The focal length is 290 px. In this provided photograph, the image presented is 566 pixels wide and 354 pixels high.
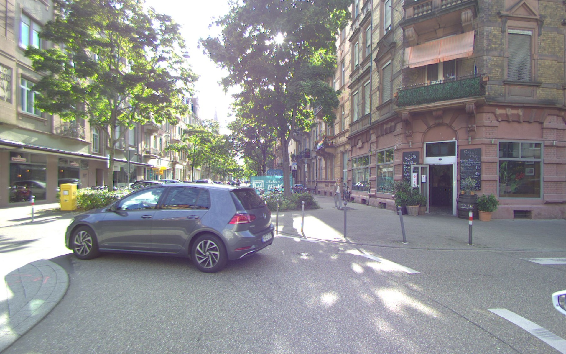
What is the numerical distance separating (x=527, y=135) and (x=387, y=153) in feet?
21.1

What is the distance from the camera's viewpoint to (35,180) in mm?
17931

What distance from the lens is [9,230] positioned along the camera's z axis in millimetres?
8187

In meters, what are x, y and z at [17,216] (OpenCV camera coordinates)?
(-10.25, 1.38, 11.13)

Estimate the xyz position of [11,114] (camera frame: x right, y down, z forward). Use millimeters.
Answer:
(-14654, -3356, 15542)

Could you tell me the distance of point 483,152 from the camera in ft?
38.2

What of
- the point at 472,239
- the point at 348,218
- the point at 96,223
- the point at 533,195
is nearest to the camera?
the point at 96,223

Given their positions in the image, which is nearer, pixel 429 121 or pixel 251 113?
pixel 429 121

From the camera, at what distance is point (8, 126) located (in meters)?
15.4

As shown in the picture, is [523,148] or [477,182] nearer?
[477,182]

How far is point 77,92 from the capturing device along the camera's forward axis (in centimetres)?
1469

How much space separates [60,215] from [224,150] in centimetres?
3253

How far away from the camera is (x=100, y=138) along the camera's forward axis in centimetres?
2514

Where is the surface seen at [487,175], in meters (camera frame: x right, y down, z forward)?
(8.14, -0.15, 11.68)

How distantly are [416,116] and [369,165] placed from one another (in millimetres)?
4411

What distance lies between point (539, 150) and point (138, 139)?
34694 mm

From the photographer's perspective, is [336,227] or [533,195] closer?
[336,227]

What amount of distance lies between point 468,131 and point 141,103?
15.6 meters

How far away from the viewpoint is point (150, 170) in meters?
37.3

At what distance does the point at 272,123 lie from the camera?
54.3 feet

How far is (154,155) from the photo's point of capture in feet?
128

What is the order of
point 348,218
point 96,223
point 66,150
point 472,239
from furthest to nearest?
point 66,150 > point 348,218 > point 472,239 > point 96,223

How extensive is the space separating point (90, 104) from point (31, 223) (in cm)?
796
